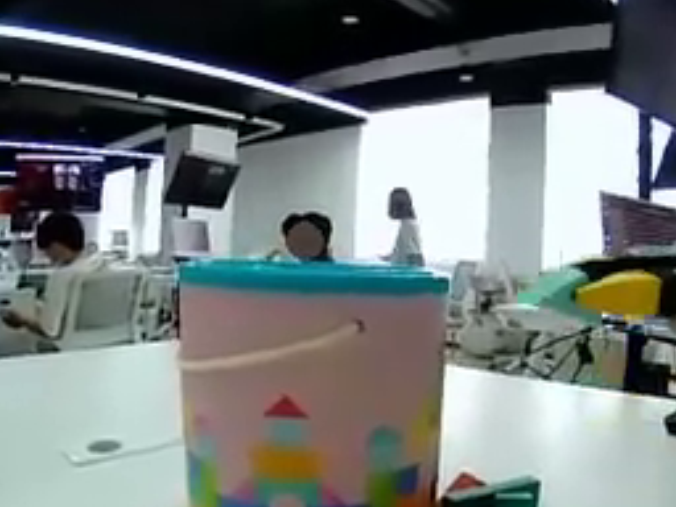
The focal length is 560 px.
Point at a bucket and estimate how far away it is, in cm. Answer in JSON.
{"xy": [310, 365], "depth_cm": 32.0}
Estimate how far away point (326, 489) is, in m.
0.333
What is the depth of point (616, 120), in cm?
431.5
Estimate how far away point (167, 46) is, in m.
4.245
